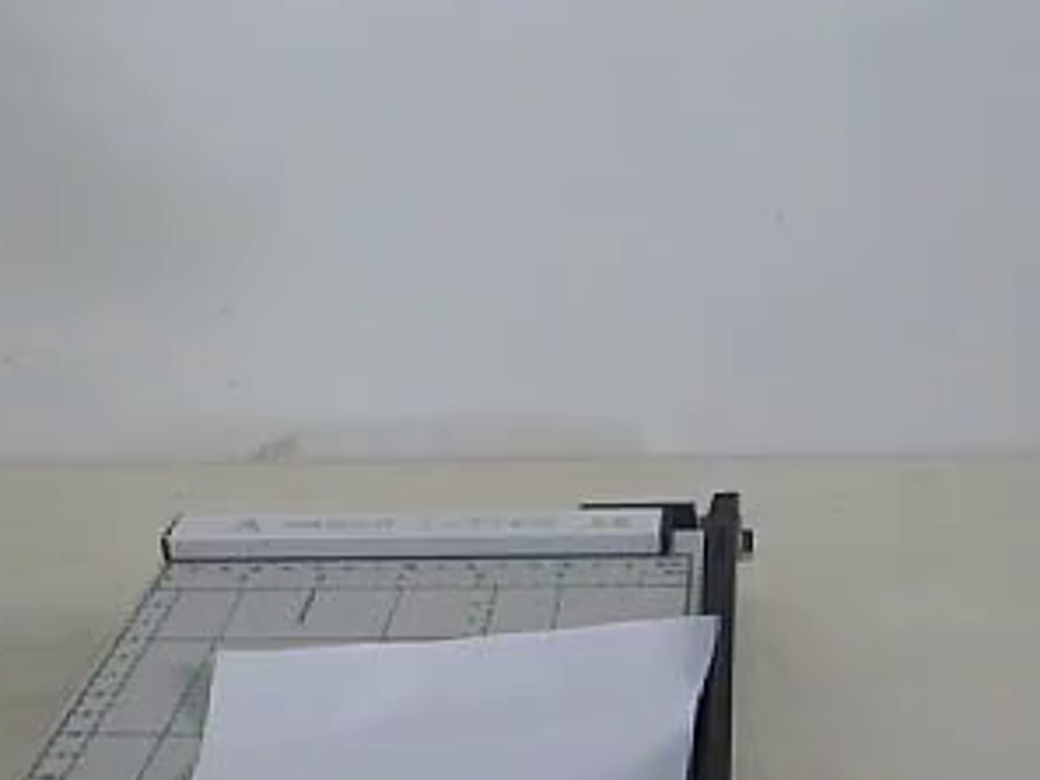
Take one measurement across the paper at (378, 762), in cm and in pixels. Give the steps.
Physical span: about 13.1 cm
Endpoints: (192, 776), (692, 739)
Span in the image = sqrt((692 - 192)^2 + (776 - 739)^2) = 501 px
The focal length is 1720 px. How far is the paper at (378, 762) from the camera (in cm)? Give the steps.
Distance from the camera = focal length * physical span / span in the image = 1720 * 13.1 / 501 = 45.0 cm
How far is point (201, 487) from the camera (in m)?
0.707
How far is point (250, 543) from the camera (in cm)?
56.1
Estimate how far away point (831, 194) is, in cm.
65.0
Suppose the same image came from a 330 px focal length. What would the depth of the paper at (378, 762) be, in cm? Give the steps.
Distance from the camera = focal length * physical span / span in the image = 330 * 13.1 / 501 = 8.6 cm
